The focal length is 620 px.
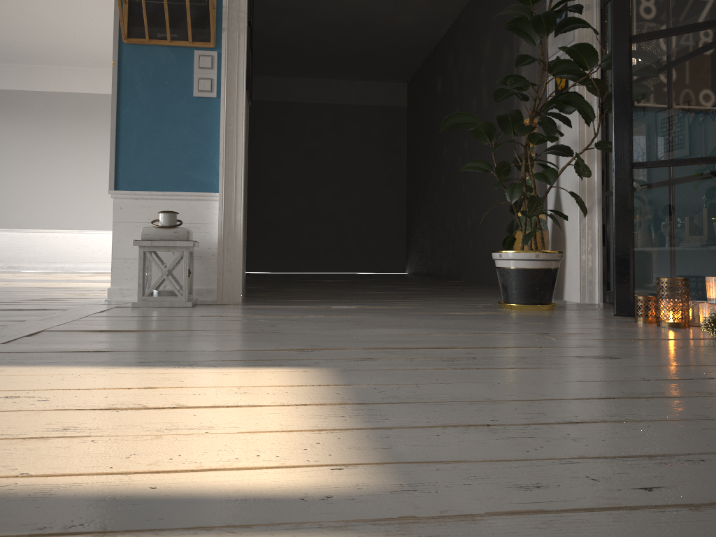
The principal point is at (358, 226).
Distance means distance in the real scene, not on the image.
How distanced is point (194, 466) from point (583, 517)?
44 centimetres

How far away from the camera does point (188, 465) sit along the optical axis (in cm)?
76

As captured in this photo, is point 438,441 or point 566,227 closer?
point 438,441

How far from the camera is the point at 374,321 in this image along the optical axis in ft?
8.00

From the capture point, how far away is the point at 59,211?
899 centimetres

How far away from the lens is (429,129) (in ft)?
27.1

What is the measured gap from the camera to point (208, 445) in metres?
0.84

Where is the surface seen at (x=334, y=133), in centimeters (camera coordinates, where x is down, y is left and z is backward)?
(-143, 36, -958)

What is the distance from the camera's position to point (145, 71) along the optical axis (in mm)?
3382

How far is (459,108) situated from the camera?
6934mm

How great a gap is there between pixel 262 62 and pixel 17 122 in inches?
145

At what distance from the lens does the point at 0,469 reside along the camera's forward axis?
0.73m

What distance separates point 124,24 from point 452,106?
4.53 m

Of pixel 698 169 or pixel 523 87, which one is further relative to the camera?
pixel 523 87

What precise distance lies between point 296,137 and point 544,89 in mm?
6634

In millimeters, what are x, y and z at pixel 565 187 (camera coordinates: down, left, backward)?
(-242, -1280, -3819)

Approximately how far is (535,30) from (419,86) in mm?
5813

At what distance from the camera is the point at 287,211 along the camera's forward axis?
9429mm

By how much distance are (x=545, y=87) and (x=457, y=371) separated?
220 centimetres

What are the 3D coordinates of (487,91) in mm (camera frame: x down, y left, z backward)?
(-1306, -1255, -6018)

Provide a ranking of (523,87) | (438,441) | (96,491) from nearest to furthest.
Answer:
(96,491)
(438,441)
(523,87)

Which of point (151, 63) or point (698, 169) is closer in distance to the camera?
point (698, 169)

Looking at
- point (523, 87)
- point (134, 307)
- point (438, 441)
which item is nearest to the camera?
point (438, 441)
